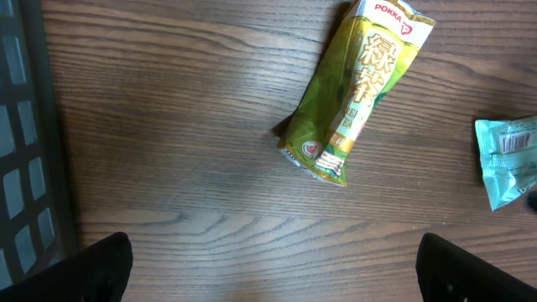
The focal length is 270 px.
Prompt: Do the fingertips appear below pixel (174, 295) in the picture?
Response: No.

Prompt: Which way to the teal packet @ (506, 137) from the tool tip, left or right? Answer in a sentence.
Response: With the gripper as reference, the teal packet sits to the right.

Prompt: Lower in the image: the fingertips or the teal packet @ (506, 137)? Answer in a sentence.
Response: In the image, the fingertips appear lower than the teal packet @ (506, 137).

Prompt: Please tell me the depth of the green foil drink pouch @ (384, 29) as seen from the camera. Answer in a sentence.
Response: The depth of the green foil drink pouch @ (384, 29) is 6.8 inches.

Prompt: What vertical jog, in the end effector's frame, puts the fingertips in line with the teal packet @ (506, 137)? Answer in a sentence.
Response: In the gripper's frame, the vertical correction needed to align with the teal packet @ (506, 137) is 1.1 inches down.

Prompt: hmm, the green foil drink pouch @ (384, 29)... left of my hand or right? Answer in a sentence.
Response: With the gripper as reference, the green foil drink pouch @ (384, 29) sits to the right.

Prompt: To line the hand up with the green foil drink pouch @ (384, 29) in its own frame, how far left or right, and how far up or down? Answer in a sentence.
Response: The sideways and vertical offset from the gripper's axis to the green foil drink pouch @ (384, 29) is 2.9 inches right and 2.6 inches up.

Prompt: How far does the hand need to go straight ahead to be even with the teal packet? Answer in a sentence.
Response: Counting only the direction the gripper points, the teal packet is ahead of the jaw tips by 6.6 inches.

